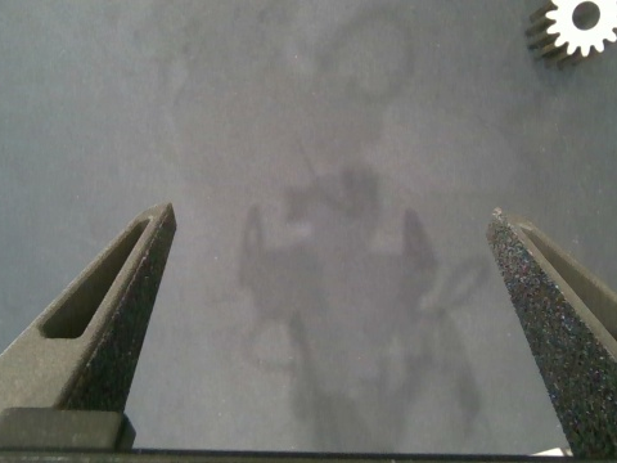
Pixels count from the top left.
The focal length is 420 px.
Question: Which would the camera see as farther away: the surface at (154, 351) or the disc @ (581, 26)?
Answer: the surface at (154, 351)

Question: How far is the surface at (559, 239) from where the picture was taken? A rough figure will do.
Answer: 0.27 m

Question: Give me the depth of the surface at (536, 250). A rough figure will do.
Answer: 0.10 m

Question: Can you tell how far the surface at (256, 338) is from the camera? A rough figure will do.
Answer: 0.30 m

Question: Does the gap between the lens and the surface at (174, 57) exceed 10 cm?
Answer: yes

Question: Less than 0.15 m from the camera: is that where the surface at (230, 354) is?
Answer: no

